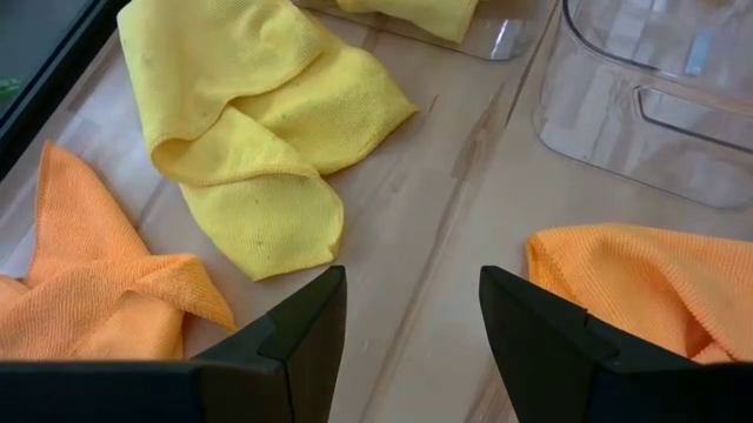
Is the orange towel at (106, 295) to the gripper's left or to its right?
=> left
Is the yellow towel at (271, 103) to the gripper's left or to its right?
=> left
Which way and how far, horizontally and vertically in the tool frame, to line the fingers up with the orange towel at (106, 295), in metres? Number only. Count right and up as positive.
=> (-0.188, -0.078)
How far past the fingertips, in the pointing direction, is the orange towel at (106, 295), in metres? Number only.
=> 0.115
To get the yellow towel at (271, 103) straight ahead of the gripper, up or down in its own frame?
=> up
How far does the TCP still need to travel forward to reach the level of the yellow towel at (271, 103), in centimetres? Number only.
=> 20.8
